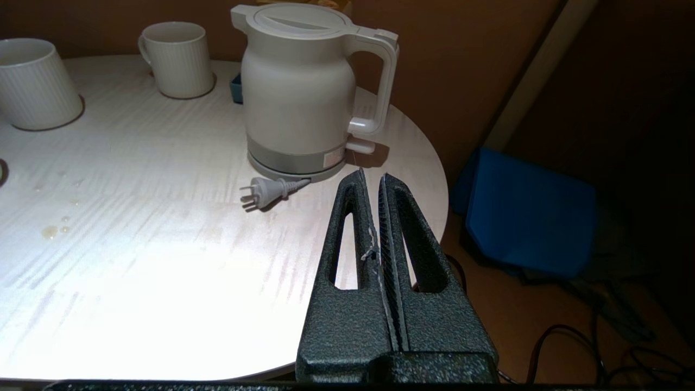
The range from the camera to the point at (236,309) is 13.0 inches.
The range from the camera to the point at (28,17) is 25.2 inches.
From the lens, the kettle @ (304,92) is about 14.4 inches away.
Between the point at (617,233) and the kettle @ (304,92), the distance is 29.3 inches.
